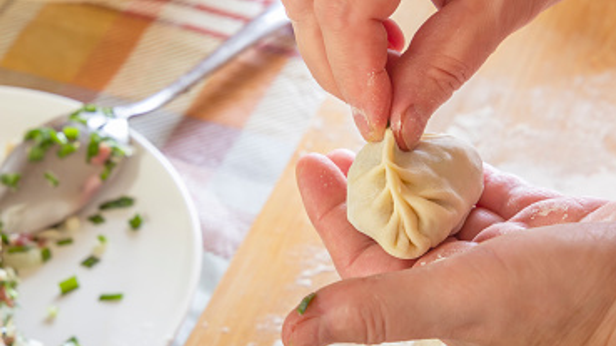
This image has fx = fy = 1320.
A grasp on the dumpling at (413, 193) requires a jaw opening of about 48 mm.
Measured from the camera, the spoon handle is 585 mm away.
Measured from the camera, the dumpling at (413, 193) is 448 mm away.
